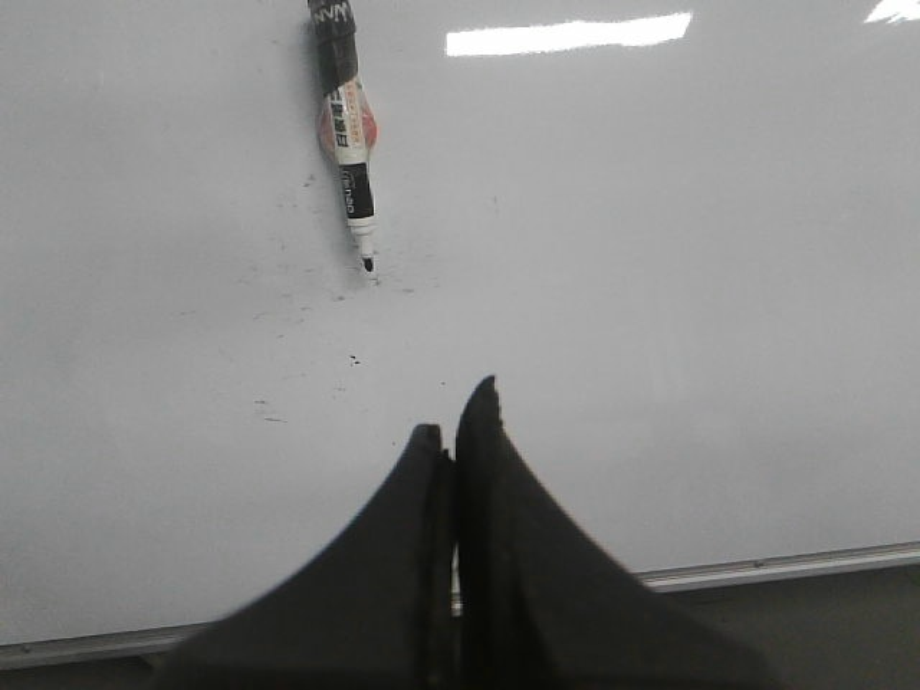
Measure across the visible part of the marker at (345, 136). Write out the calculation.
True size ≈ 2.8 cm
Endpoints: (321, 139), (375, 133)
Size in the image = √((375 - 321)² + (139 - 133)²) = 54 px
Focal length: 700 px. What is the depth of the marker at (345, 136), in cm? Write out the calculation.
Depth = focal length × true size / size in the image = 700 × 2.8 / 54 = 36.3 cm
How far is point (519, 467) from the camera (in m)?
0.102
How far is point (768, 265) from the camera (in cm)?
41.7
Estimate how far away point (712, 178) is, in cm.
39.9
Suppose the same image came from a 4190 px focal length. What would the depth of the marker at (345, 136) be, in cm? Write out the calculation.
Depth = focal length × true size / size in the image = 4190 × 2.8 / 54 = 217.3 cm
